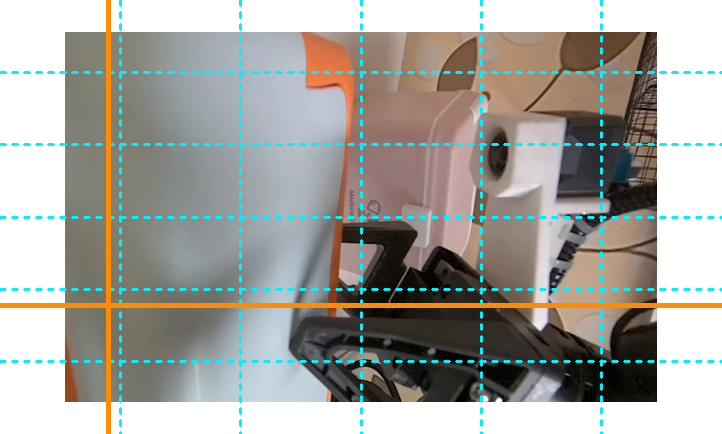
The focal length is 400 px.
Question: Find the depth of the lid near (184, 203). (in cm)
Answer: 8.0 cm.

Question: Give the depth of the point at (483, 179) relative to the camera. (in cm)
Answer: 22.4 cm.

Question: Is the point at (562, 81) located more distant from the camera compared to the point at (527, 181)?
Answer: Yes.

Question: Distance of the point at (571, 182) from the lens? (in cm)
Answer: 20.9 cm.

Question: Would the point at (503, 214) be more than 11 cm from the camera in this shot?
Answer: Yes.

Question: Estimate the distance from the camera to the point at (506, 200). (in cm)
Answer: 22.7 cm.

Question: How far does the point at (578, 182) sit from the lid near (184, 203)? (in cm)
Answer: 18.8 cm.

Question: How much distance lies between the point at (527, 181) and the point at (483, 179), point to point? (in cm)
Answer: 2.4 cm.

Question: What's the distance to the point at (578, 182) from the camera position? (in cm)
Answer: 21.0 cm.

